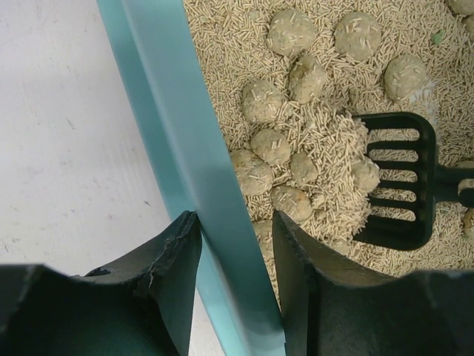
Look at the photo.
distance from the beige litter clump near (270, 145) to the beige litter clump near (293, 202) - 48 millimetres
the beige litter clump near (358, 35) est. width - 35 millimetres
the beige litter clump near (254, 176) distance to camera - 226 millimetres
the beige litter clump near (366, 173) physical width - 25 millimetres
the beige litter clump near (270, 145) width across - 32 millimetres
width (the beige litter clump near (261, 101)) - 30 millimetres
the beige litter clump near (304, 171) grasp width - 18 millimetres
